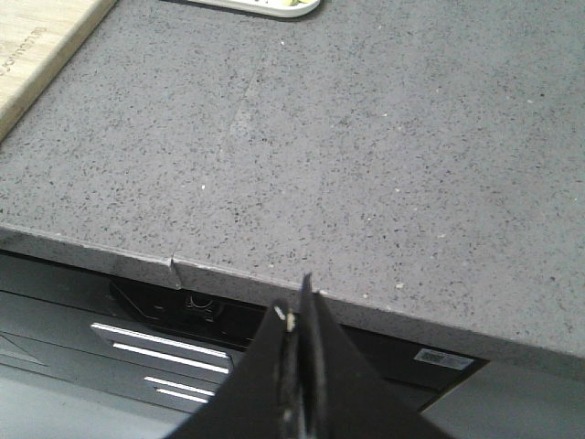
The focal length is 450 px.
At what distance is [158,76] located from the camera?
37.2 centimetres

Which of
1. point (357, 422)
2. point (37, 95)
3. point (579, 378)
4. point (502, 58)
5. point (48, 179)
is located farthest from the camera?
point (502, 58)

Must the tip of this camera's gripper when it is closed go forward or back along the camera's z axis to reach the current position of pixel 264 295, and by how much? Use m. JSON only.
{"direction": "forward", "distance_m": 0.166}

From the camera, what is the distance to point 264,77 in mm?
373

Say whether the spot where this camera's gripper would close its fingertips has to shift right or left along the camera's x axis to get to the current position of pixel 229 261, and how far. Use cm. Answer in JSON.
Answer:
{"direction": "left", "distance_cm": 4.0}

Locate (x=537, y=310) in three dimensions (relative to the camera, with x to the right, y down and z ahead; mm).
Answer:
(145, 59, 265)

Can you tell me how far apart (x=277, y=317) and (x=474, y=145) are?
284 mm

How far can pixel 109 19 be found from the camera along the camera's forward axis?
1.358ft

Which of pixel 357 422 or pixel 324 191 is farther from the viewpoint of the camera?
pixel 324 191

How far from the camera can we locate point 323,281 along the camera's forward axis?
272 millimetres

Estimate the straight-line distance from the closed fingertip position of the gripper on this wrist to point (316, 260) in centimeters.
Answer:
16.4

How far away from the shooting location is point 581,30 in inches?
16.51

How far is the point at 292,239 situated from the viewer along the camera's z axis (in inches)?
11.34

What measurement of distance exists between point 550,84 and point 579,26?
3.95 inches

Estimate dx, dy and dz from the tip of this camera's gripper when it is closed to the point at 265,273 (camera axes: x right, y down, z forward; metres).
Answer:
(-0.018, 0.008, 0.158)

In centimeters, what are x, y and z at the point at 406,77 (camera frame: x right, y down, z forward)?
(9.8, -11.0, 37.8)

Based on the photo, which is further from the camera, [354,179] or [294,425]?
[354,179]

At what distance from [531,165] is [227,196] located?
0.717ft

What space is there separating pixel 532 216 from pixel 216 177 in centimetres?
21.5

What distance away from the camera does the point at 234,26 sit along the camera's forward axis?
41.0 cm

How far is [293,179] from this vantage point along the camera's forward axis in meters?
0.314

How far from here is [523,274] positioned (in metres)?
0.278

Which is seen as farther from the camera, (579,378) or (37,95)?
(37,95)

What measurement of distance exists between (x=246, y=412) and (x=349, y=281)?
0.210 metres

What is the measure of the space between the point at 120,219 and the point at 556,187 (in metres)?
0.298

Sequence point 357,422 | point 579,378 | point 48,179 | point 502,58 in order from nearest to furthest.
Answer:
point 357,422 → point 579,378 → point 48,179 → point 502,58

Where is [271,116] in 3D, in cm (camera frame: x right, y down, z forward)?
(-1.4, -7.1, 34.8)
